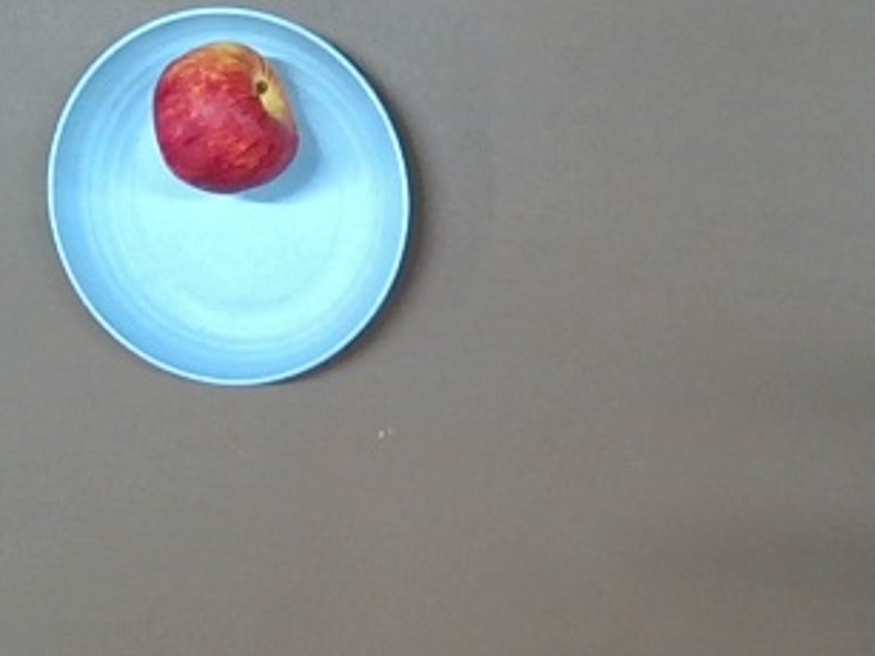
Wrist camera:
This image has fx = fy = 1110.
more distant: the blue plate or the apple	blue plate
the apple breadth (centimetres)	7
